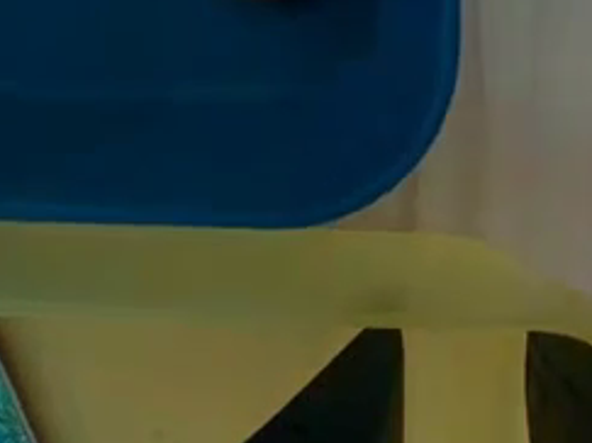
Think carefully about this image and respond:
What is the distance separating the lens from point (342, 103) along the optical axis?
0.457 feet

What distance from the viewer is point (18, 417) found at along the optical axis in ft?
0.556

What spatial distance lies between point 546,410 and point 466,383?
6.2 centimetres

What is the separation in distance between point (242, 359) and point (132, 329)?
0.88 inches

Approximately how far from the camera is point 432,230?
14.9cm

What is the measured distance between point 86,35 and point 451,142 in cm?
6.9

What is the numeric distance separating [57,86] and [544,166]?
91mm

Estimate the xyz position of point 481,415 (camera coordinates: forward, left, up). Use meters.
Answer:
(0.154, -0.037, -0.039)

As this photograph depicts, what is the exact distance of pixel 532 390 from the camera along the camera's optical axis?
0.324 feet

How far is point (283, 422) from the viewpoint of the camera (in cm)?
7.4

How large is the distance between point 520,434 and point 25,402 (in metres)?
0.100

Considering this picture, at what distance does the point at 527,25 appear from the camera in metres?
0.139

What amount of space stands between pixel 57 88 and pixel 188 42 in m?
0.026

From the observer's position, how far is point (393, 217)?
15.0 cm

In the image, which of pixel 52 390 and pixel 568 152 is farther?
pixel 52 390

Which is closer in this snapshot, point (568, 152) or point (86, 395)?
point (568, 152)

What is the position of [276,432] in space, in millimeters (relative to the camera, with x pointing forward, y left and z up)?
(73, 2, -19)

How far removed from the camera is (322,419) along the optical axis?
7.4cm

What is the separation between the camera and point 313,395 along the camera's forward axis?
8.1 centimetres

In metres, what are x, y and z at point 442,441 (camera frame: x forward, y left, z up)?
(0.156, -0.030, -0.045)
